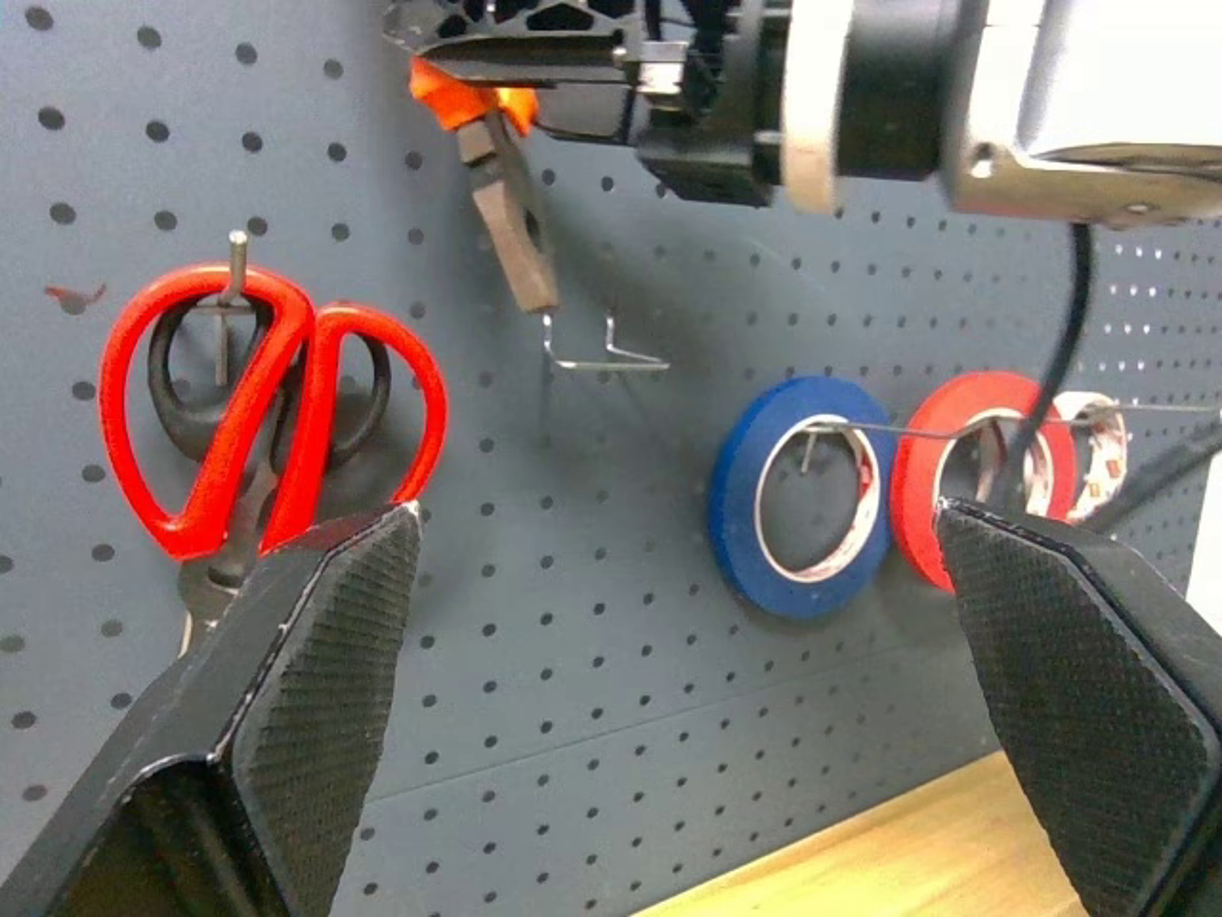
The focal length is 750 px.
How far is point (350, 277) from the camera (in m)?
0.238
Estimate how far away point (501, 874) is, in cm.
31.8
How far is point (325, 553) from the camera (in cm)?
8.1
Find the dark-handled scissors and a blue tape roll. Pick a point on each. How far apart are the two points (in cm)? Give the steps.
Dark-handled scissors: pixel (222, 440), depth ≈ 19.8 cm
Blue tape roll: pixel (799, 400), depth ≈ 33.3 cm
Offset across the image ≈ 18.8 cm
Depth offset = 33.3 - 19.8 = 13.5 cm
Distance = √(offset across the image² + depth offset²) = √(18.8² + 13.5²) = 23.1 cm
